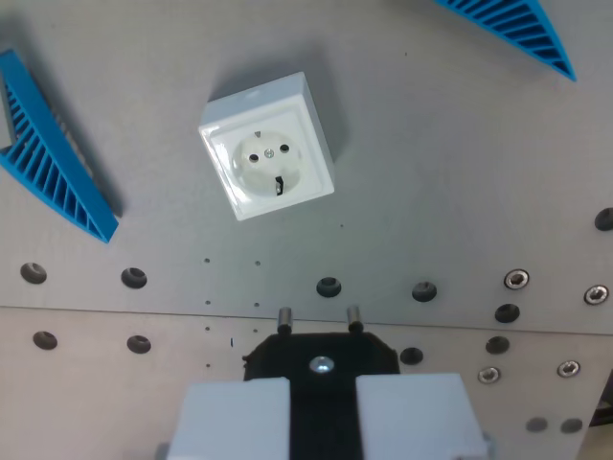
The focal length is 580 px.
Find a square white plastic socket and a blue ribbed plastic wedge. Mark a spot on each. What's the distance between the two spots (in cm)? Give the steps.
Square white plastic socket: at (262, 133), depth ≈ 32.5 cm
Blue ribbed plastic wedge: at (41, 160), depth ≈ 34.3 cm
Gap across the image ≈ 13.2 cm
Depth gap = 34.3 − 32.5 = 1.8 cm
Straight-line distance = √(gap across the image² + depth gap²) = √(13.2² + 1.8²) = 13.3 cm
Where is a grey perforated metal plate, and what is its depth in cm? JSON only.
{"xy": [473, 157], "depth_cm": 37.6}
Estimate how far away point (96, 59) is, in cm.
34.0
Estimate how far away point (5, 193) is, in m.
0.381
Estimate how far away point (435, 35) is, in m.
0.340
